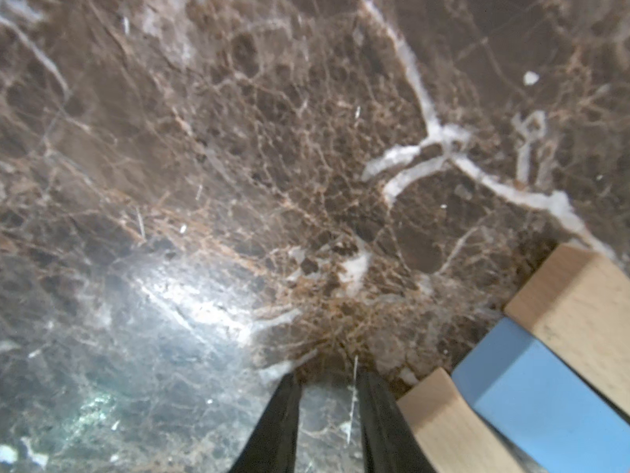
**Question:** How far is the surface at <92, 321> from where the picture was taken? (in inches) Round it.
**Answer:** 4 inches.

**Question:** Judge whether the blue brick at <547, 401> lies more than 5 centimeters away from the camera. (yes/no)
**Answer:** Yes.

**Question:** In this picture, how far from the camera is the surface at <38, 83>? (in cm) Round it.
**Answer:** 8 centimeters.

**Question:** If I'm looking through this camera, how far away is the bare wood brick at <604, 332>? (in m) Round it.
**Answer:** 0.08 meters.

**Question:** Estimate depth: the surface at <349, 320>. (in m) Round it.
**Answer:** 0.09 meters.

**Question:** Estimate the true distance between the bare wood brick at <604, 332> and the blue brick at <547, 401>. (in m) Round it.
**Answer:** 0.03 meters.

